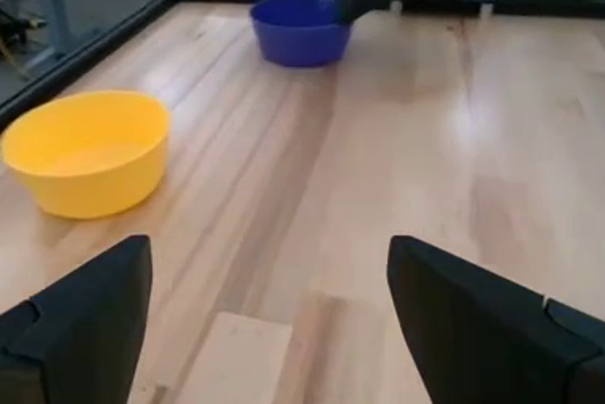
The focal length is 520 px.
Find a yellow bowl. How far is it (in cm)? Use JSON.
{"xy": [83, 147], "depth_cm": 42.3}
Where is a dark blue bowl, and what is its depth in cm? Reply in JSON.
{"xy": [302, 35], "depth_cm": 53.2}
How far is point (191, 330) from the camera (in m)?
0.277
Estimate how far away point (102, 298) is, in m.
0.077
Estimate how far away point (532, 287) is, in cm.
29.0
